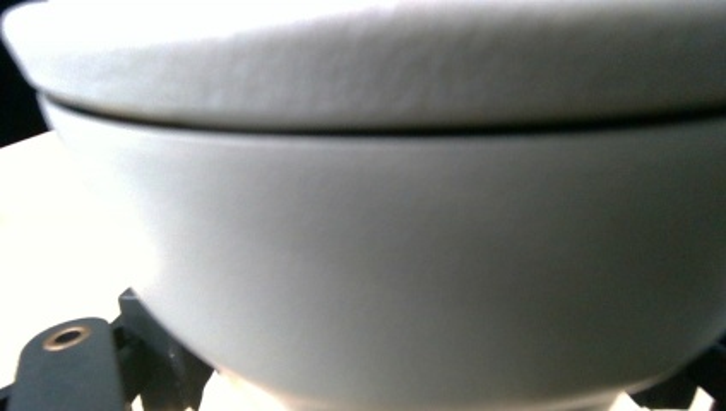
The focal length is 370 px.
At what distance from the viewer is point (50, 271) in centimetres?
28.1

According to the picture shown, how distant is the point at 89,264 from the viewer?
28.5 cm

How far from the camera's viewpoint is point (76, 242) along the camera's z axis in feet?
1.007

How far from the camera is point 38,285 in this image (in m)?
0.271

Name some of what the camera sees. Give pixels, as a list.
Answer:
- cup (386, 257)

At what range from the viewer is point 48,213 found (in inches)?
13.41

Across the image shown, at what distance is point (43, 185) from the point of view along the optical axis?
0.378 m

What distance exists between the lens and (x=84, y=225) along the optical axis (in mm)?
324
